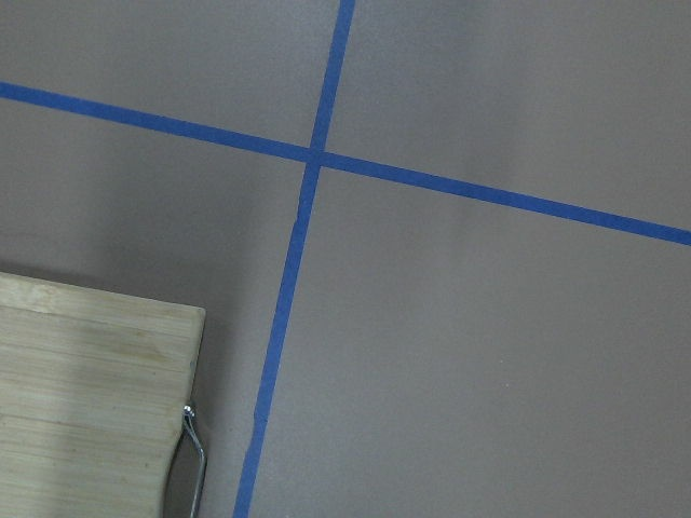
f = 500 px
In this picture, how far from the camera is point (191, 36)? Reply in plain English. The distance between the lens and point (191, 36) is 33.8 centimetres.
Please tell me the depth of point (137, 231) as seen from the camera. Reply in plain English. Judging by eye, point (137, 231) is 33.6 centimetres from the camera.
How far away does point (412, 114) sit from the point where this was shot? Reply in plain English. From the lens, point (412, 114) is about 35.0 centimetres away.
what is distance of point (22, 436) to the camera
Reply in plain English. The camera sees point (22, 436) at a depth of 31.4 centimetres.
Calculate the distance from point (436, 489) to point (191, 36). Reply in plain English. Point (436, 489) and point (191, 36) are 35.6 centimetres apart.
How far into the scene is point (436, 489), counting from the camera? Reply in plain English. Measured from the camera, point (436, 489) is 35.2 centimetres away.
